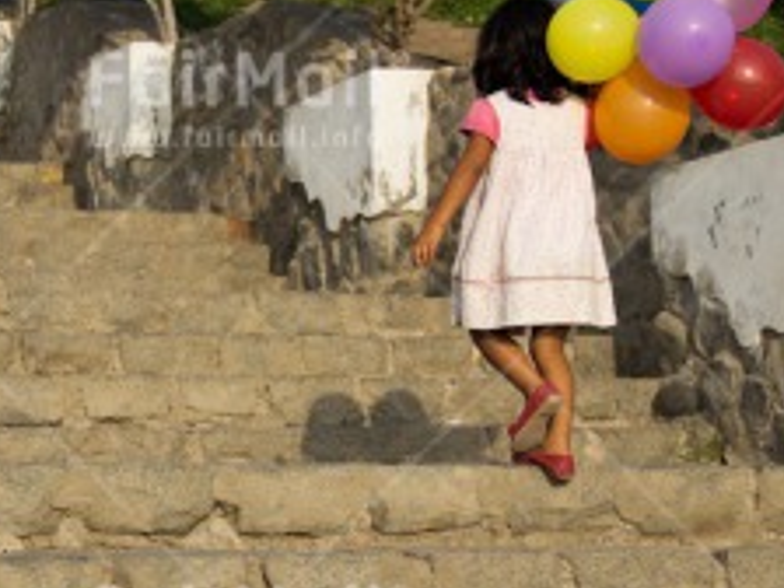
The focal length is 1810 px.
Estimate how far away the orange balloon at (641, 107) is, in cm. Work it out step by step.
Opposite edges: (597, 93), (681, 143)
Actual size ≈ 27.9 cm
Size in the image = sqrt((681 - 597)^2 + (143 - 93)^2) = 98 px
Depth = focal length * actual size / size in the image = 1810 * 27.9 / 98 = 515.3 cm
